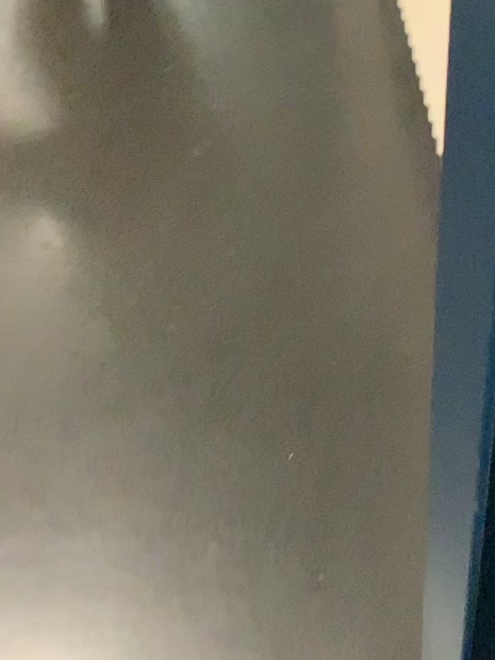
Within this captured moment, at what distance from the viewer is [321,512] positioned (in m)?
1.56

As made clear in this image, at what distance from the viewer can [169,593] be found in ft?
4.88

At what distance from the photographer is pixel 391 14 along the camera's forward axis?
2.40m

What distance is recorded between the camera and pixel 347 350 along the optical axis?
1754mm

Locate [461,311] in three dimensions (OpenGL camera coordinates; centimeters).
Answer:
(13, 1, -69)

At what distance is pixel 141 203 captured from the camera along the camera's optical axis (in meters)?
2.04

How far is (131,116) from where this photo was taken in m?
2.23

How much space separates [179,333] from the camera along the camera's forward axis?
1.81m

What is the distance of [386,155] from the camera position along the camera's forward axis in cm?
209

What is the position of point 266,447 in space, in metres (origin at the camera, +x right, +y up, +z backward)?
(0.03, -0.17, -1.64)

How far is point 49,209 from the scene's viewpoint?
2051 millimetres
